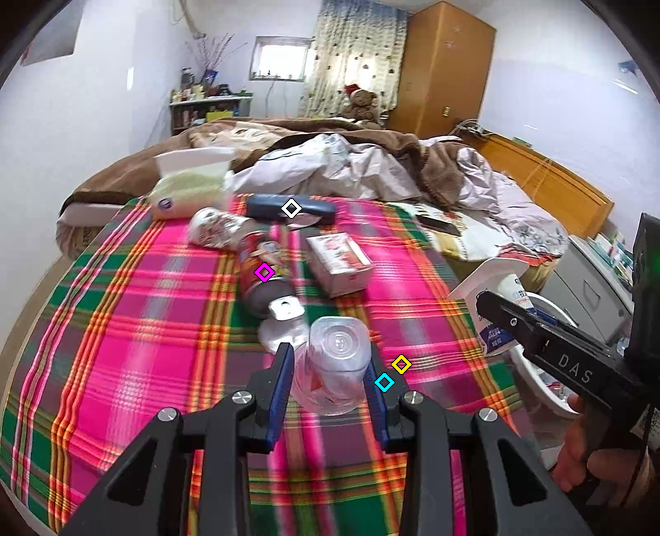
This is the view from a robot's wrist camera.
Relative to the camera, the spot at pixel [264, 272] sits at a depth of 21.5 cm.
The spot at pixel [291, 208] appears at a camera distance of 36.9 cm.
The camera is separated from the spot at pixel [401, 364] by 22.3 cm.
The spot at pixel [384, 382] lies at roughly 8.7 cm from the camera.
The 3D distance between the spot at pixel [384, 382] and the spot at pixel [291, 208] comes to 32.8 cm.
